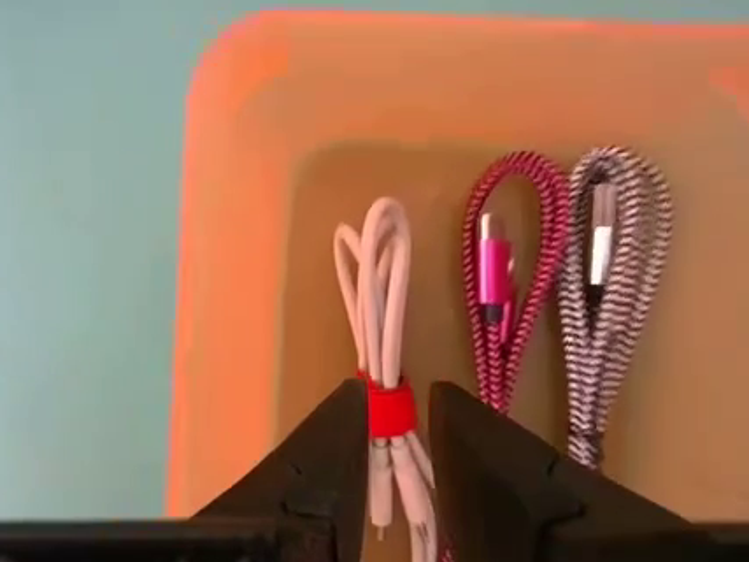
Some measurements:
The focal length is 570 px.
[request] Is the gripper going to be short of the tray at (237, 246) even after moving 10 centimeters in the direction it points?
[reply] No.
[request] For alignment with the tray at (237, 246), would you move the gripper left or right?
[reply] left
